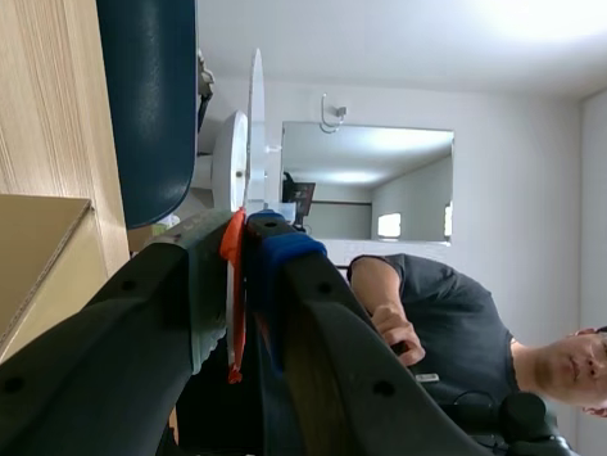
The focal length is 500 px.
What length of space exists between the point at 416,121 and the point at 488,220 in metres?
0.644

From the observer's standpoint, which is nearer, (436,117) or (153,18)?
(153,18)

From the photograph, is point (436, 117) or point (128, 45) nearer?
point (128, 45)

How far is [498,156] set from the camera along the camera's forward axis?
8.782 feet

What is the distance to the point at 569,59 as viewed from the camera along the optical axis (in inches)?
87.47

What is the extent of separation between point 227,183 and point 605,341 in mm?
1672

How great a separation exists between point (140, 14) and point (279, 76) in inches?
85.88

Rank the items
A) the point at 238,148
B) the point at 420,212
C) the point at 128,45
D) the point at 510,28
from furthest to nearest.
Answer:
the point at 420,212 > the point at 238,148 > the point at 510,28 > the point at 128,45

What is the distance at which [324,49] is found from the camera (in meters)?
2.265

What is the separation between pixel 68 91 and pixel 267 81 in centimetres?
236.2

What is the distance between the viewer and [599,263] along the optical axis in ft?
8.209

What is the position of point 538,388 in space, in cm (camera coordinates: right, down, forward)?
(50.2, 34.3, 108.7)

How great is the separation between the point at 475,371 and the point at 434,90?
1932 mm

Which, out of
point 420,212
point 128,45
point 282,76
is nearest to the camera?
point 128,45

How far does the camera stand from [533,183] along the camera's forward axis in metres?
2.672

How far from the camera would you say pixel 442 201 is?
107.96 inches

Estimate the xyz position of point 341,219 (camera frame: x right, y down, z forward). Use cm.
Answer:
(23.2, -5.6, 307.9)

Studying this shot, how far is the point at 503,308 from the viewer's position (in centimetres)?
265.1

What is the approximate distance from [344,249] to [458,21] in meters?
1.301

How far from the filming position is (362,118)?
267.1 cm

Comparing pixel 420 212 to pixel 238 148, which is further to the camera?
pixel 420 212

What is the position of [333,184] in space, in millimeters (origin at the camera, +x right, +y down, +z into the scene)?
(178, -267, 3079)

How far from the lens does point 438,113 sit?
8.788ft
